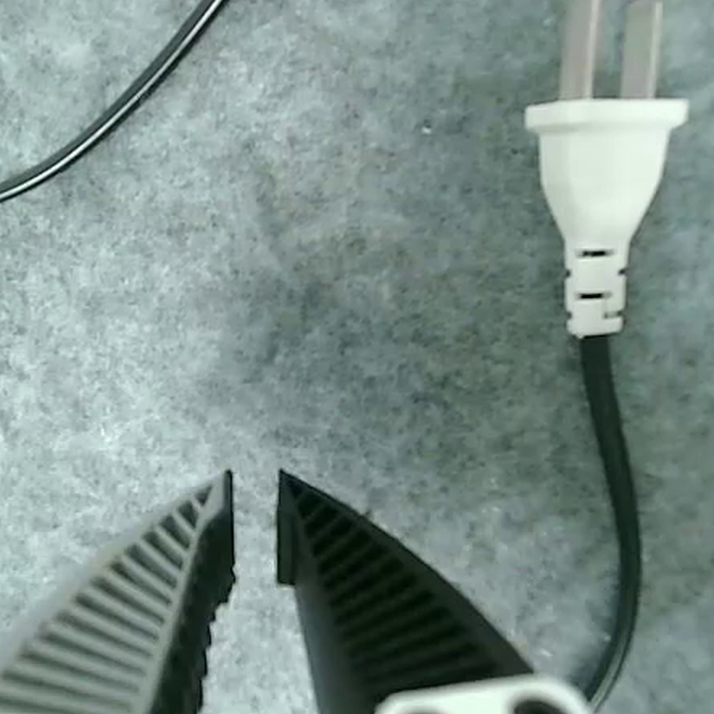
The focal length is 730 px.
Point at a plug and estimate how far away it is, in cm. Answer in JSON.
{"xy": [601, 145], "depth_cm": 11.6}
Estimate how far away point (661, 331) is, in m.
0.128
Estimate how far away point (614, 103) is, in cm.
11.4
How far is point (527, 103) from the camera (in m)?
0.132
